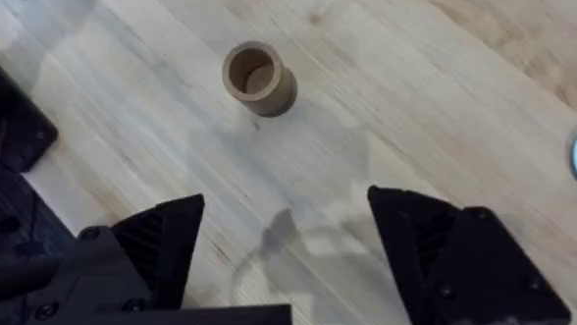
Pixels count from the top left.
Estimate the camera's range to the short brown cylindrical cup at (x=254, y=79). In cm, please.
Approx. 38.1 centimeters.
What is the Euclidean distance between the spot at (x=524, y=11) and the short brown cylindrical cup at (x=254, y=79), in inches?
Approx. 10.7 inches.
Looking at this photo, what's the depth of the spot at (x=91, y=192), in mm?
Approx. 413 millimeters.
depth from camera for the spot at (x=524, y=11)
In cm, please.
Approx. 35.1 centimeters.
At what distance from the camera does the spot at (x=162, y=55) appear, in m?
Approx. 0.415 meters.
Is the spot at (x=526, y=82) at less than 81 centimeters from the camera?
Yes.
